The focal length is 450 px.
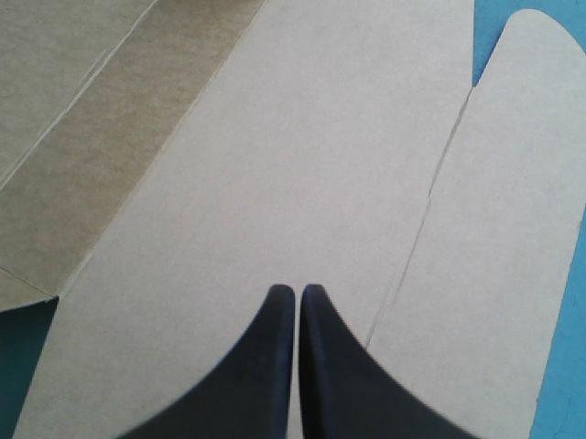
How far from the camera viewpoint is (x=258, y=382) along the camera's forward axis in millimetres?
74

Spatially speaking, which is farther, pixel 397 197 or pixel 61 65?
pixel 61 65

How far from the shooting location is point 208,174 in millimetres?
321

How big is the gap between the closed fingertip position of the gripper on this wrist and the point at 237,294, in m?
0.17

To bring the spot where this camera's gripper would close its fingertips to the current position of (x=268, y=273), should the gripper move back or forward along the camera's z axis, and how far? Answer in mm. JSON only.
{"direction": "forward", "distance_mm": 170}

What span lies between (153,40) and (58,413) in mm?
274

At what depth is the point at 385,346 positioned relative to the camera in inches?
10.89

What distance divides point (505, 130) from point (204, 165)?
8.78 inches

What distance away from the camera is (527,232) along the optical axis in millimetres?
307

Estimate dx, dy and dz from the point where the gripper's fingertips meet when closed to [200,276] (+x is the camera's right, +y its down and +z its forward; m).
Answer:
(-0.060, 0.018, 0.169)

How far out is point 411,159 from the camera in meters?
0.33

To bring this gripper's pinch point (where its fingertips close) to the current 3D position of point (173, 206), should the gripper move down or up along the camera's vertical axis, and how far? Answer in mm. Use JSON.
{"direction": "up", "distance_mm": 27}

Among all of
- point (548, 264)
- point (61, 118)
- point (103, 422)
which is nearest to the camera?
point (103, 422)

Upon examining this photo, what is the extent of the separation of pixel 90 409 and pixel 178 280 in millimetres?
85

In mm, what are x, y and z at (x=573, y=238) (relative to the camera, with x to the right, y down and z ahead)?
(189, 27, 306)

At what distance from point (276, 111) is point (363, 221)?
4.22 inches

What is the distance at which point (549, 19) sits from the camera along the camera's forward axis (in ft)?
1.25

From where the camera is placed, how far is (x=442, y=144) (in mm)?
333

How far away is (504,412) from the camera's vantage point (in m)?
0.26

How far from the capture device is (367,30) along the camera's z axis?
1.226 ft

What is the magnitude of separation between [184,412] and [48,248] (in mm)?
274

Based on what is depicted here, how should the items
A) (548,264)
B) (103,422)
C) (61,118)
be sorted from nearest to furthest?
(103,422)
(548,264)
(61,118)

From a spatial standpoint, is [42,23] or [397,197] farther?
[42,23]

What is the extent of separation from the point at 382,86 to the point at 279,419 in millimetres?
319

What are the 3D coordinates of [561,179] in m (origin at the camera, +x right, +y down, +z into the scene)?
(0.191, -0.013, 0.322)

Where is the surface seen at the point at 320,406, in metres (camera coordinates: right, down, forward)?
(0.004, 0.031, 0.068)

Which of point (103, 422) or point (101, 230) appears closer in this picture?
point (103, 422)
